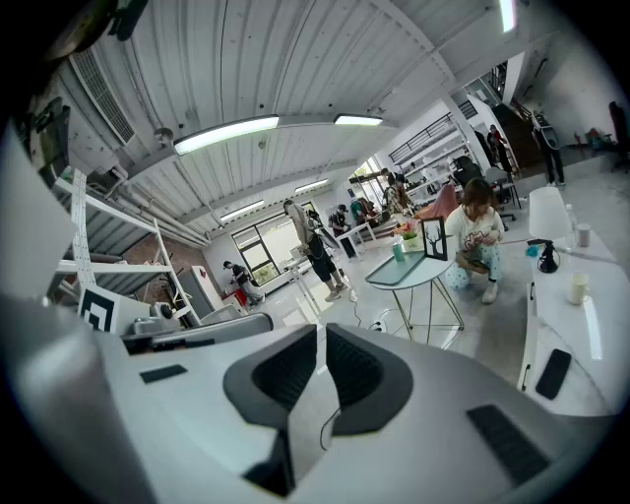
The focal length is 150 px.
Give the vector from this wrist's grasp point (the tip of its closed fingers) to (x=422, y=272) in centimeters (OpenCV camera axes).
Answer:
(47.3, 4.7, 48.2)

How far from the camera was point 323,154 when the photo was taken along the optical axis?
3.424 m

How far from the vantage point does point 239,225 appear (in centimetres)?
424.1

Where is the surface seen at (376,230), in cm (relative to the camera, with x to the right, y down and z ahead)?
(179.7, -60.2, 448.2)

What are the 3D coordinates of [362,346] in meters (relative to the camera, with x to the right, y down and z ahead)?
(0.025, 0.055, 0.074)

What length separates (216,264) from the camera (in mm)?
4111

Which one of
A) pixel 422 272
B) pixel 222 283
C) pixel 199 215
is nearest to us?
pixel 422 272

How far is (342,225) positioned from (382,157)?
3105 mm

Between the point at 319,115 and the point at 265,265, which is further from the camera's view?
the point at 265,265

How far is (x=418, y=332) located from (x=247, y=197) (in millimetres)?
3909

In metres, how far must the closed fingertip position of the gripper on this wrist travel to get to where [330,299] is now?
2.459

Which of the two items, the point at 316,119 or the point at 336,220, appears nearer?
the point at 316,119

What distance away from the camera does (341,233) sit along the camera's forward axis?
12.666 ft

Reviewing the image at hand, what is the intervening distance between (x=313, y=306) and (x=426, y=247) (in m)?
2.135

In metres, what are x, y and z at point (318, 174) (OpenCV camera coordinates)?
(-0.024, -2.176, 4.029)

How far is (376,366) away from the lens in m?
0.061

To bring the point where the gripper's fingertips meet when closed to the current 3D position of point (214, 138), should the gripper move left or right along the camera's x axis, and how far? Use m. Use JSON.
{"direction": "left", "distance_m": 1.114}

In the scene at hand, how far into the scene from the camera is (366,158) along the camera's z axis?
4.260 meters

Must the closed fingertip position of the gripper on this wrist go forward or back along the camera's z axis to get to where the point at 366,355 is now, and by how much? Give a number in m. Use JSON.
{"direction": "back", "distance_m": 0.038}

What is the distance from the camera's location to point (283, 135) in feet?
7.118

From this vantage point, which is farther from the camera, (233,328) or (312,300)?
(312,300)

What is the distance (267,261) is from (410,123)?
5.624 metres

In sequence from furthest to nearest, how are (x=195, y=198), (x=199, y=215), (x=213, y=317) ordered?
(x=199, y=215)
(x=195, y=198)
(x=213, y=317)

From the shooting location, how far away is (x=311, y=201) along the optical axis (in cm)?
458.6

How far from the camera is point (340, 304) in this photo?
2.110 m

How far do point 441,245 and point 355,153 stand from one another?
4.605 m

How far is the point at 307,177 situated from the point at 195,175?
2.745m
